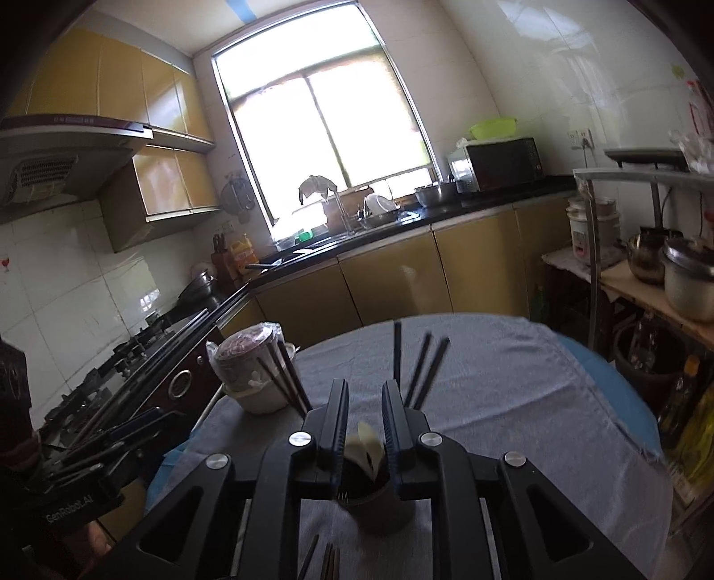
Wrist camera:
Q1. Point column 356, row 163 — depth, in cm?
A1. 156.5 centimetres

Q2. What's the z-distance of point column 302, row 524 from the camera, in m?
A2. 0.275 metres

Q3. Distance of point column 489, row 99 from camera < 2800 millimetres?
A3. Yes

